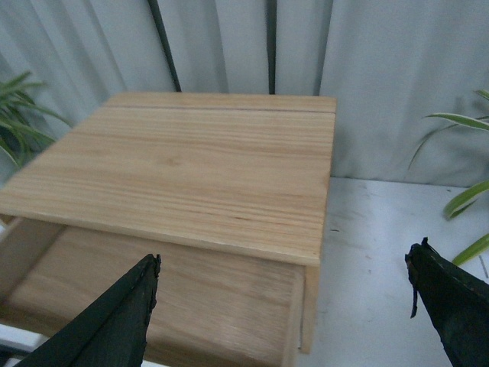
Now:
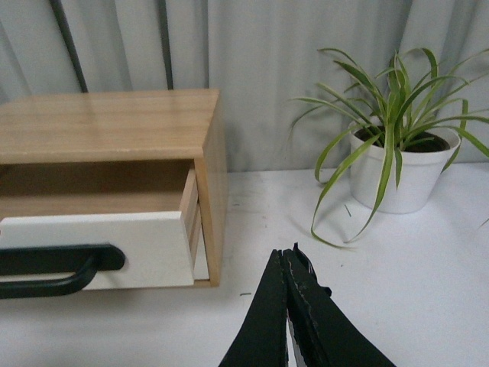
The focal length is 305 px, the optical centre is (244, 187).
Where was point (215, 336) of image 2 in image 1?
out of view
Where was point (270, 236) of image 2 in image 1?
[375, 289]
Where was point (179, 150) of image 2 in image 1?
[288, 255]
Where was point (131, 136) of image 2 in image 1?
[226, 208]
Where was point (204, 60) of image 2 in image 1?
[320, 55]
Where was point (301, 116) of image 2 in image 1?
[440, 129]
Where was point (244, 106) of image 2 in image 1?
[362, 111]
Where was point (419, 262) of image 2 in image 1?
out of view
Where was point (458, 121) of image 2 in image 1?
out of view
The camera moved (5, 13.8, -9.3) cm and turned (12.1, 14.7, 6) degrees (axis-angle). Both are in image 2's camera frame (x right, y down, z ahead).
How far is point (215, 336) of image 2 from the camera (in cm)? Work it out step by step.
In image 1: out of view, so can't triangulate
Depth ~ 36.6 cm
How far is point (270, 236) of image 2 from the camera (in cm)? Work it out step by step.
In image 1: (375, 289)
Lens distortion: small
Without the rotation = (375, 289) rotated by (-12.1, -14.7, -6) degrees = (310, 344)
Disparity in y = 344 - 236 = 108 px
Pixels from centre = 344 - 187 = 157 px
Depth = (focal length * move down - pixels from centre * move ahead) / disparity = (305 * 13.8 - 157 * (-9.3)) / 108 = (4209 - (-1460.1)) / 108 = 5669.1 / 108 = 52.5 cm
